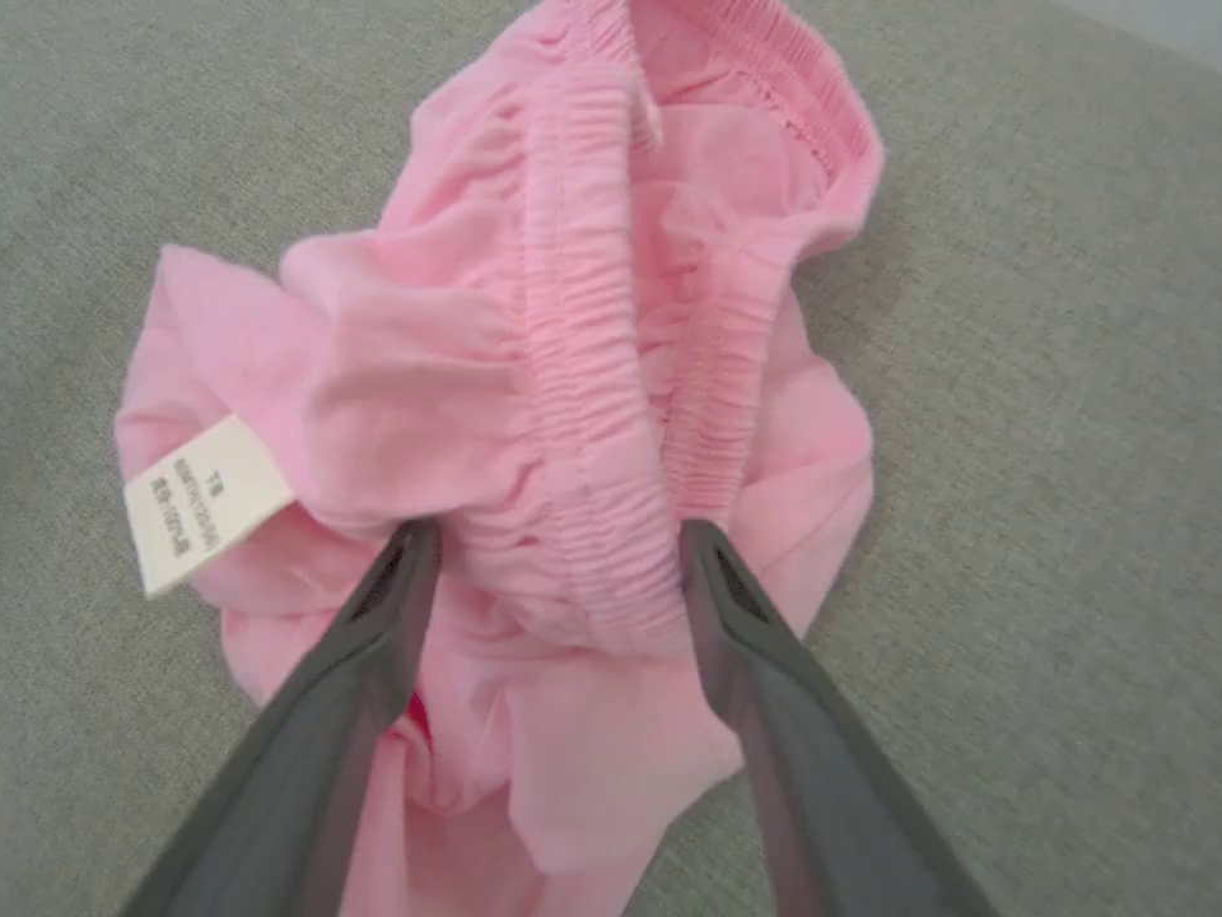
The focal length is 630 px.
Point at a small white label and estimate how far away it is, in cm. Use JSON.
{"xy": [211, 492], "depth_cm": 11.0}
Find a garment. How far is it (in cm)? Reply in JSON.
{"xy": [517, 364], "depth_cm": 10.3}
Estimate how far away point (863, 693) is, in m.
0.137
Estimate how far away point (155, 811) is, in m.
0.150
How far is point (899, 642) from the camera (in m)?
0.140
